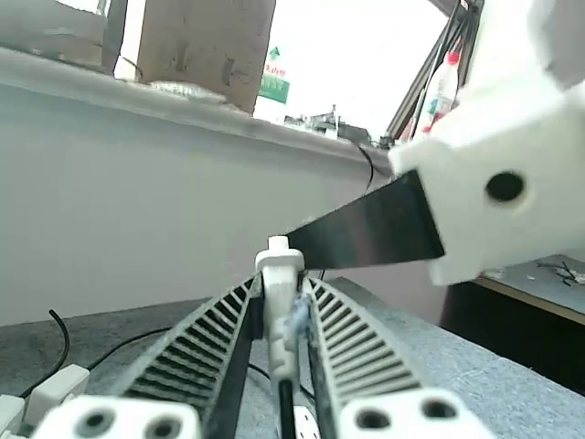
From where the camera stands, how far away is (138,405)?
74 millimetres

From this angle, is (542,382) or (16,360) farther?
(542,382)

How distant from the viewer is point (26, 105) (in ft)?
1.27

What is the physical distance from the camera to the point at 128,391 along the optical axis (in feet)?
0.26

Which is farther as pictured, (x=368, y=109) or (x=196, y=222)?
(x=368, y=109)

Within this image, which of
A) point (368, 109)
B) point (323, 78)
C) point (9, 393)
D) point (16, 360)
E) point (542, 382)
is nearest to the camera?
point (9, 393)

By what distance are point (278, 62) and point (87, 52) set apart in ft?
0.84

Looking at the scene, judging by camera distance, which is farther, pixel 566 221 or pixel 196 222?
pixel 196 222

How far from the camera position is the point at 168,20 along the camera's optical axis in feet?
1.45

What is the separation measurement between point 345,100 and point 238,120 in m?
0.46

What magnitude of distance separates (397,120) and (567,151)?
0.99m

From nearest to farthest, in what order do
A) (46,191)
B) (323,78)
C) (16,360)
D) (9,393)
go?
(9,393)
(16,360)
(46,191)
(323,78)

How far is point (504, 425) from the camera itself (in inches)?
16.81

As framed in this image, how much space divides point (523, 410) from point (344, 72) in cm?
67.2

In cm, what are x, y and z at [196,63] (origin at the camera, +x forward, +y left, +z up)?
(47.4, 11.0, 17.9)

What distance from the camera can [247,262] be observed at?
0.64 m

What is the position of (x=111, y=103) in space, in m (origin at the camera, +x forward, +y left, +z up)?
(0.406, 0.178, 0.114)

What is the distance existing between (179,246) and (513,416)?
0.44 metres

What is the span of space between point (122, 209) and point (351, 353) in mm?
446

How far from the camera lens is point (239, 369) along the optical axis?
0.338ft

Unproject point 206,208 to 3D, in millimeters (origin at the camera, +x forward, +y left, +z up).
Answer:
(560, 117, 16)

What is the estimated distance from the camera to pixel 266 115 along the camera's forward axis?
1.936 ft

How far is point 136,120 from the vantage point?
462 mm
